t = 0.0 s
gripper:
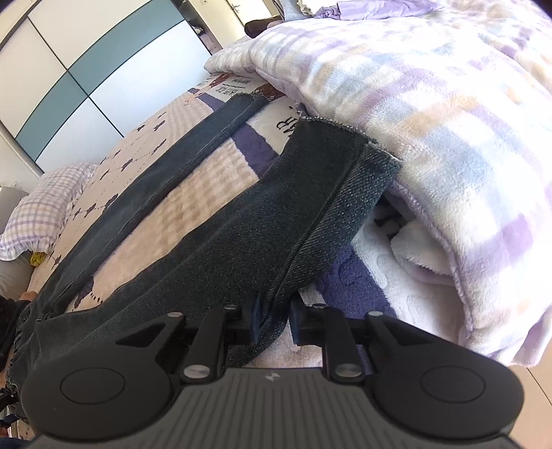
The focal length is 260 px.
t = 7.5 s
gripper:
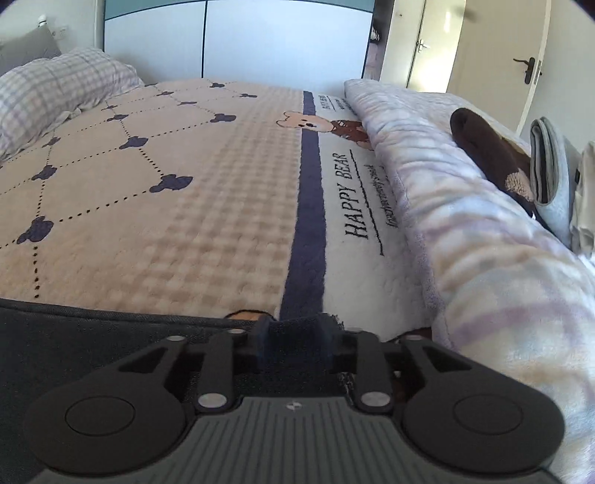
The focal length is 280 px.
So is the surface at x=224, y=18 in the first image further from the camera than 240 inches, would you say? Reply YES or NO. NO
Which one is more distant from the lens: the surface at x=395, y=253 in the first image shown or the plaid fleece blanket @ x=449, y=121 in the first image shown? the surface at x=395, y=253 in the first image shown
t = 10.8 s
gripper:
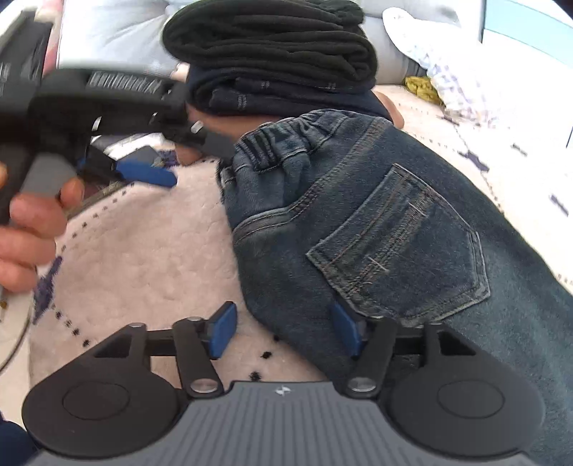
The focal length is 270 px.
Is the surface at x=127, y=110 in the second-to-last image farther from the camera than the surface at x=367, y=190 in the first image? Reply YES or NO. YES
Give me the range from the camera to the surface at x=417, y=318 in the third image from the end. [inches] 4.7 inches
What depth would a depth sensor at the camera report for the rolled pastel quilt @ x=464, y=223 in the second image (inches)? 7.1 inches
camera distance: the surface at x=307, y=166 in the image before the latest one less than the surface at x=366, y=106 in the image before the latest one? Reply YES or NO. YES
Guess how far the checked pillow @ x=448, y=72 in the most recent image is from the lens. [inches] 18.9 inches
